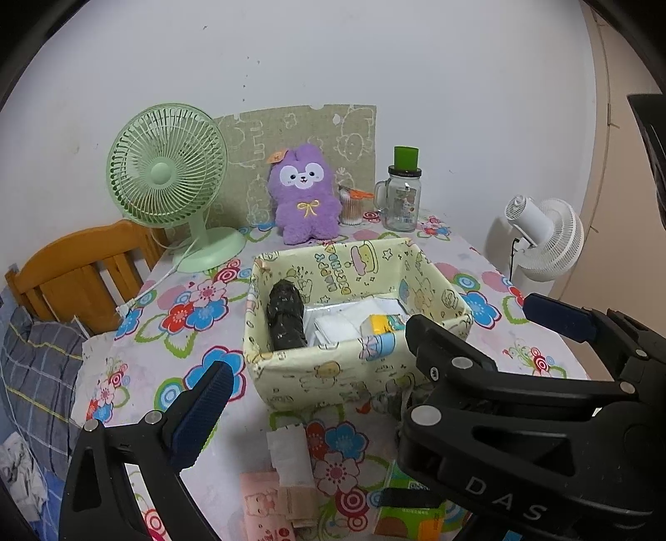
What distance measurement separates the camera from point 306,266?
0.304 metres

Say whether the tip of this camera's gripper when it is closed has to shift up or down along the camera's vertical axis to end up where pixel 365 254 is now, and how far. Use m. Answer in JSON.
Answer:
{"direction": "up", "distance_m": 0.079}

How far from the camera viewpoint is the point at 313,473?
187mm

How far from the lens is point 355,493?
0.171 metres

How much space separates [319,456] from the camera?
201mm

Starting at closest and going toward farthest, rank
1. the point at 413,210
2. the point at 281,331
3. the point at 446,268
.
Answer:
the point at 281,331 < the point at 446,268 < the point at 413,210

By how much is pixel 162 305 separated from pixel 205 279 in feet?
0.313

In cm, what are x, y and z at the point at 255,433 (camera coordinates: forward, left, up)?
(21.8, 8.0, -14.1)

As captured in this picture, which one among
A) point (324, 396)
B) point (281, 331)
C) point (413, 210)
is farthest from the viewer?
point (413, 210)

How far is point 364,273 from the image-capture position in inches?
12.83

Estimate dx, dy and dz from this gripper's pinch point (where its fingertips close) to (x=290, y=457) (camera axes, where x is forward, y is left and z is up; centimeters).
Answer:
(5.4, 3.9, -10.8)

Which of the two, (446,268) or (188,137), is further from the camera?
(446,268)

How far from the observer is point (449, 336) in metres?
0.092

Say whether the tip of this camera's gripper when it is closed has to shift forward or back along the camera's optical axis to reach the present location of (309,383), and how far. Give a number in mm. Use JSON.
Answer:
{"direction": "forward", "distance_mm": 68}

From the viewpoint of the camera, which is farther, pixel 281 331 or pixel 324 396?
pixel 281 331

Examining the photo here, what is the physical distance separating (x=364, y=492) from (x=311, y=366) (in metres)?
0.128

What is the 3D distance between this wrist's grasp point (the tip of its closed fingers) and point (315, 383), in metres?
0.082

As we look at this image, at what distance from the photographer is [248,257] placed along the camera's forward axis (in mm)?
482

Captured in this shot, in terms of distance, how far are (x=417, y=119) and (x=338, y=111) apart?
0.203 m

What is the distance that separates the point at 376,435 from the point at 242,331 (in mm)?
218

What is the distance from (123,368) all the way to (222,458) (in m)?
0.218

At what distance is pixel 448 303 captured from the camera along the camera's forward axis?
23.3cm

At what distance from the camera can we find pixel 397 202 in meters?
0.510

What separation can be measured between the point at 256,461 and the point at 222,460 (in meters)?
0.035

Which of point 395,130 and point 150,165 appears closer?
point 150,165

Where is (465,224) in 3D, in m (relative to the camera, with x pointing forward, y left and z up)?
(0.733, -0.419, 0.216)

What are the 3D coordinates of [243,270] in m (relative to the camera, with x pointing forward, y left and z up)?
(0.448, 0.170, 0.038)
